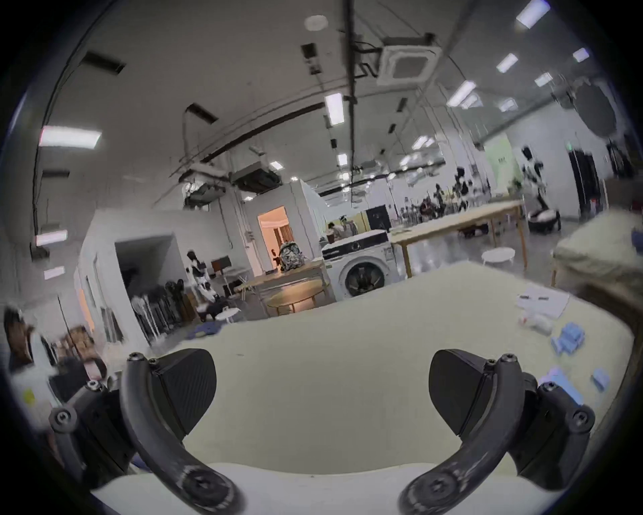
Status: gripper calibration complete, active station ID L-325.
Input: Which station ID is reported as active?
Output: L-325
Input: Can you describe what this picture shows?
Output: A fisheye view over a pale padded-looking surface between two black gripper fingers, with a washing machine, wooden tables and robots in a large, bright room behind.
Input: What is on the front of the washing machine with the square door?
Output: Its door is round, not square.
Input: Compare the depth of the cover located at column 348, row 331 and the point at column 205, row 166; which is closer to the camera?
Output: The cover located at column 348, row 331, it seems.
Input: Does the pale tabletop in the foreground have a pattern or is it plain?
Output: It is plain, with a smooth, pale yellowish-green surface.
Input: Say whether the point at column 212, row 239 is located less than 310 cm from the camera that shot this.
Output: no
